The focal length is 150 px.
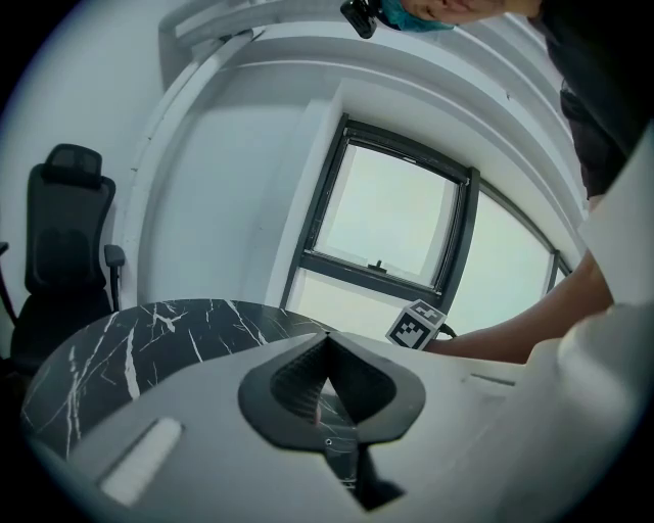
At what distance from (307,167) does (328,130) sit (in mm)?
288

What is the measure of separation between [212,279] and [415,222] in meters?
1.133

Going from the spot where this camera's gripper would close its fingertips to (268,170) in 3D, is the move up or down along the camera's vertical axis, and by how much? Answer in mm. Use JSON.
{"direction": "up", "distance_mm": 400}

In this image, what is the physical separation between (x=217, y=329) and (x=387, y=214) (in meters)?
0.956

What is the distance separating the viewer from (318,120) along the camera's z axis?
496mm

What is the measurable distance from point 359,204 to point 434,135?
2.057 ft

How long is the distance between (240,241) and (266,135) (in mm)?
470

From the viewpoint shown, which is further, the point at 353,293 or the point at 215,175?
the point at 353,293

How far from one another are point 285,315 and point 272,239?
0.281 m

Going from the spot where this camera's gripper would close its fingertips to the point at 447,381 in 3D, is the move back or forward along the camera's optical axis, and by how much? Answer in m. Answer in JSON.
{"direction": "back", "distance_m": 0.067}

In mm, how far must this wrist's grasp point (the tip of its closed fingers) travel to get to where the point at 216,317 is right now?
439

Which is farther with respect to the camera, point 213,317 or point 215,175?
point 215,175

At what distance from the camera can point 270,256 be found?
54.3cm

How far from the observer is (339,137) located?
747 mm

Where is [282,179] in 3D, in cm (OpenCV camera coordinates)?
(-15.6, -29.0, 52.1)

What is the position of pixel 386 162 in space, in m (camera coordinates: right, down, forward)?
(0.380, -0.586, 0.823)

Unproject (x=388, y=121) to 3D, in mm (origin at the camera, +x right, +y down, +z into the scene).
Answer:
(369, -793, 676)

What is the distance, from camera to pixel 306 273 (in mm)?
901

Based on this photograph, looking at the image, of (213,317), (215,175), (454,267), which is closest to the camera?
(213,317)

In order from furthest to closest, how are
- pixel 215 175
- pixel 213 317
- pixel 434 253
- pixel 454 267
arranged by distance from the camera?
pixel 434 253 > pixel 454 267 > pixel 215 175 > pixel 213 317

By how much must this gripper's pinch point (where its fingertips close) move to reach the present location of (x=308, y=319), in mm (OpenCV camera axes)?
(-72, 179, 447)

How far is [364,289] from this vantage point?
34.97 inches

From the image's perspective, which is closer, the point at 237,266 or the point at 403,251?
the point at 237,266

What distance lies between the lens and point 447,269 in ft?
2.579

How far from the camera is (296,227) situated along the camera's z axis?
0.693 meters

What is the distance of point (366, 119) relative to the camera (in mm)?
721

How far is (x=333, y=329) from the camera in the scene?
0.539m
